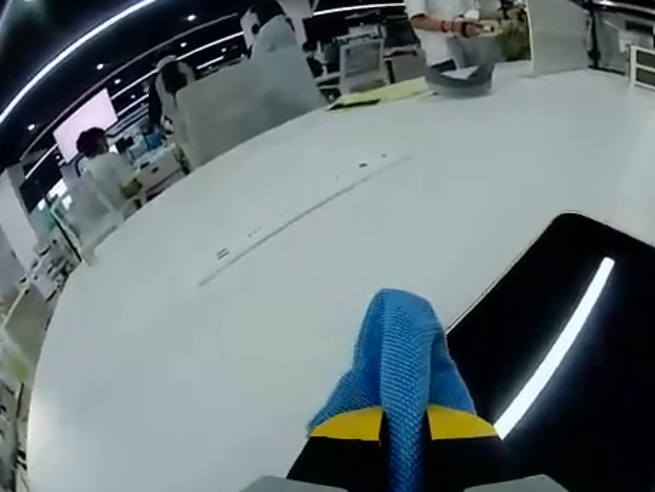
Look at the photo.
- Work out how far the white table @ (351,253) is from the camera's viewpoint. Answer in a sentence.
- Relative to the camera, the white table @ (351,253) sits at a depth of 23.6 cm.
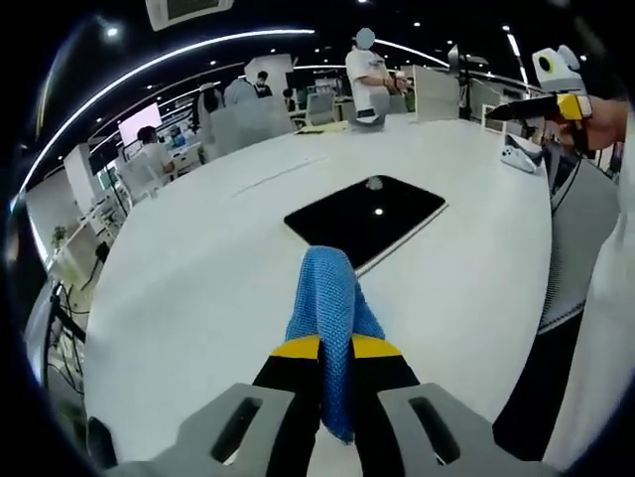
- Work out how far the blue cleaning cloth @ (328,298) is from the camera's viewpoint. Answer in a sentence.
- Relative to the camera, the blue cleaning cloth @ (328,298) sits at a depth of 11.8 cm.
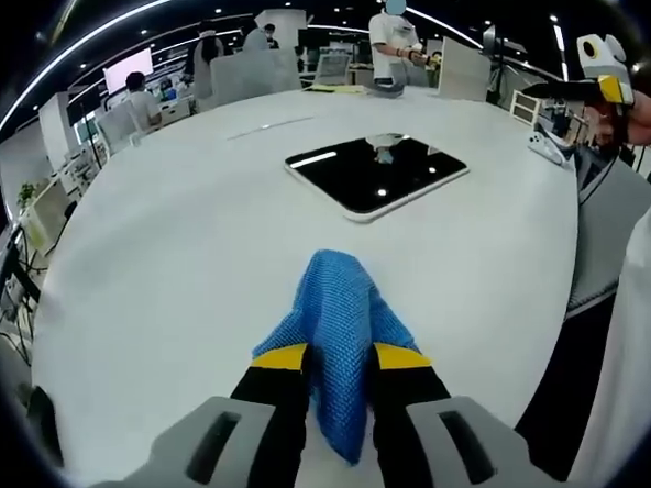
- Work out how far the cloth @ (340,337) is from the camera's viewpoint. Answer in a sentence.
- Relative to the camera, the cloth @ (340,337) sits at a depth of 10.1 cm.
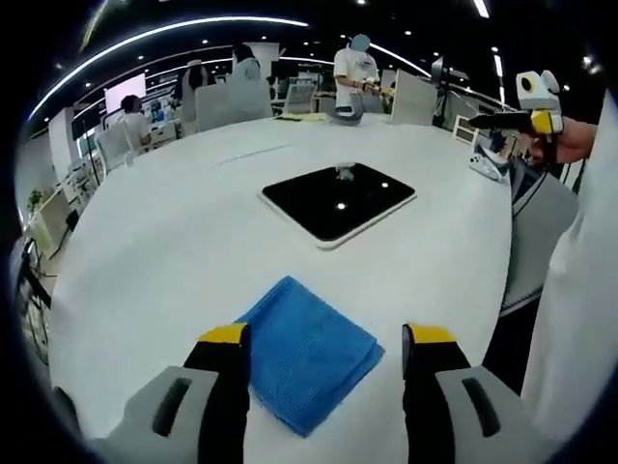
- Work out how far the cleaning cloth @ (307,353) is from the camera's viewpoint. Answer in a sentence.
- Relative to the camera, the cleaning cloth @ (307,353) sits at a depth of 13.2 cm.
